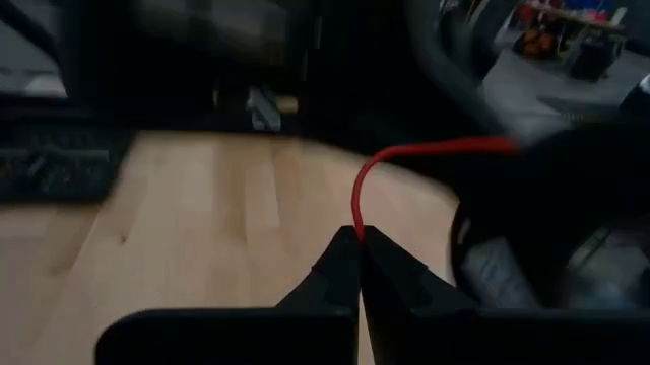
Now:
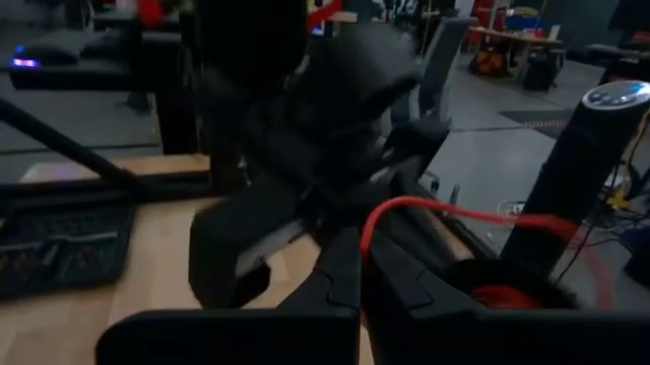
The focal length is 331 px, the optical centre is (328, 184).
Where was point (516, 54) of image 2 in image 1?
[569, 36]
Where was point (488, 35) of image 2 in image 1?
[542, 12]
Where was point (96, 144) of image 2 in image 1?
hidden
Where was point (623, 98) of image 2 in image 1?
out of view
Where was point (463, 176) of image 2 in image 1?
hidden
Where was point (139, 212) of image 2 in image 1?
[137, 138]
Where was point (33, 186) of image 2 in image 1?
[32, 96]
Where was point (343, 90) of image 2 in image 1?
moved
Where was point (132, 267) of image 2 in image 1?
[120, 190]
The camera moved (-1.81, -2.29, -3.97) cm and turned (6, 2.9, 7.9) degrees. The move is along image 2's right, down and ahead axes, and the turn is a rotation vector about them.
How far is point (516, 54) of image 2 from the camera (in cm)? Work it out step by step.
In image 1: (569, 36)
Lens distortion: small
Without the rotation = (569, 36) rotated by (-6, -2.9, -7.9) degrees = (516, 52)
Disparity in y = 52 − 54 = -2 px, too small to triangulate
Estimated depth ≈ 543.5 cm
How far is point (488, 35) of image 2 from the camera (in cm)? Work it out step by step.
In image 1: (542, 12)
Lens distortion: small
Without the rotation = (542, 12) rotated by (-6, -2.9, -7.9) degrees = (488, 34)
Disparity in y = 34 − 35 = -1 px, too small to triangulate
Estimated depth ≈ 555.9 cm
